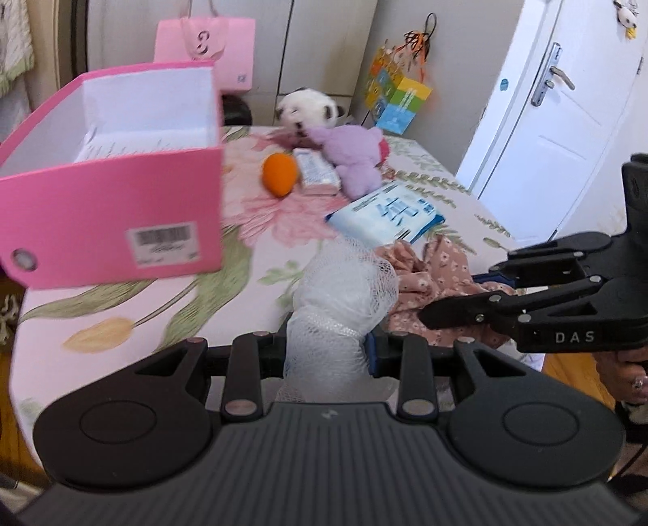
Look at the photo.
1. Depth to the spot at pixel [104, 135], please.
Measured from the camera, the spot at pixel [104, 135] is 33.0cm away.
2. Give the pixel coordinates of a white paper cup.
I can't answer that: there isn't a white paper cup in the photo.
3. Is the spot at pixel [160, 105] nearer the camera than the pink bag is? Reply YES or NO.
YES
4. is there an open pink box here
Reply YES or NO.
YES
5. is there a small packet here
Reply YES or NO.
YES
